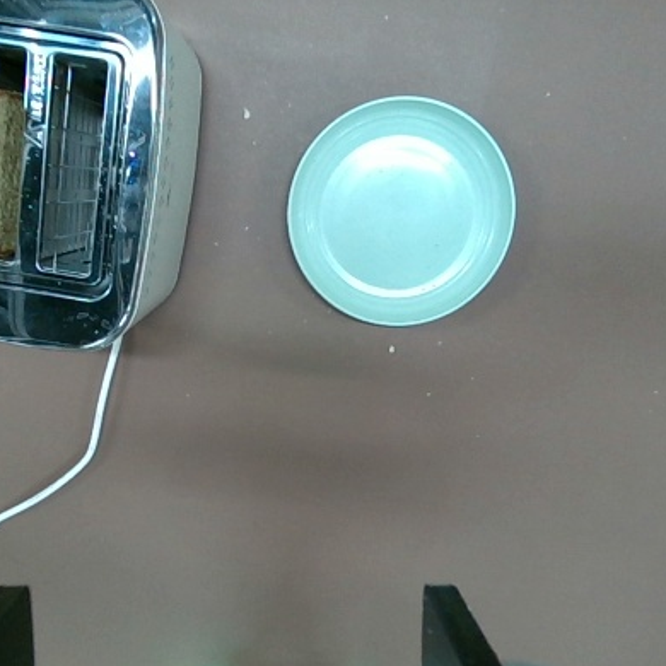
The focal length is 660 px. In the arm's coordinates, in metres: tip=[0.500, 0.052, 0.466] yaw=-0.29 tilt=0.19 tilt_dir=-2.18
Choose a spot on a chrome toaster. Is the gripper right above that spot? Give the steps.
Chrome toaster: at (53, 144)
Going straight down, the gripper lands at: (290, 282)
Gap right in the image ≈ -0.148 m
Gap up in the image ≈ 0.122 m
Image right, in the arm's axes = (cos(yaw), sin(yaw)) = (cos(-0.29), sin(-0.29)) = (0.958, -0.286)
Image up, in the arm's axes = (-sin(yaw), cos(yaw)) = (0.286, 0.958)
Move = gap right · image right + gap up · image up = -0.148 · (0.958, -0.286) + 0.122 · (0.286, 0.958) = (-0.107, 0.159) m
Goal = tip + move = (0.500, 0.052) + (-0.107, 0.159) = (0.393, 0.211) m
Length of the move = √((-0.107)² + 0.159²) = 0.192 m
Lined up (within 0.02 m)? 0.192 ≥ 0.02, so no
